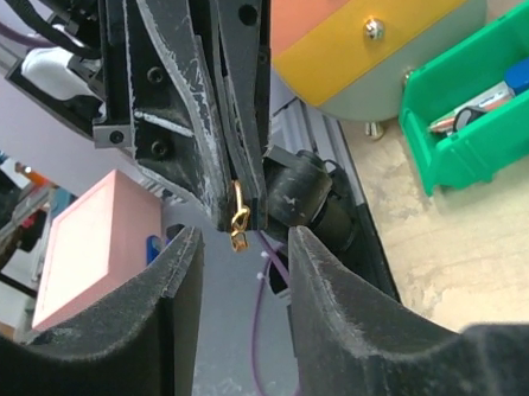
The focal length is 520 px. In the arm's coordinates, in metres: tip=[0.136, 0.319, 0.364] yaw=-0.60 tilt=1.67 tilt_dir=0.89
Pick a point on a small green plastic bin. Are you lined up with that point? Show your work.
Small green plastic bin: at (461, 158)
Spot straight below the gripper: (244, 234)
Error right in the picture ≈ 0.015 m
Error up in the picture ≈ 0.266 m
Picture right, in the arm's axes = (cos(yaw), sin(yaw)) = (cos(-0.60), sin(-0.60)) = (0.825, -0.565)
Picture up, in the arm's axes = (-sin(yaw), cos(yaw)) = (0.565, 0.825)
Move = error right · picture right + error up · picture up = 0.015 · (0.825, -0.565) + 0.266 · (0.565, 0.825) = (0.163, 0.211) m
Goal = tip + move = (0.136, 0.319) + (0.163, 0.211) = (0.299, 0.530) m
Distance to move = √(0.163² + 0.211²) = 0.267 m
Lined up (within 0.02 m)? 0.267 ≥ 0.02, so no
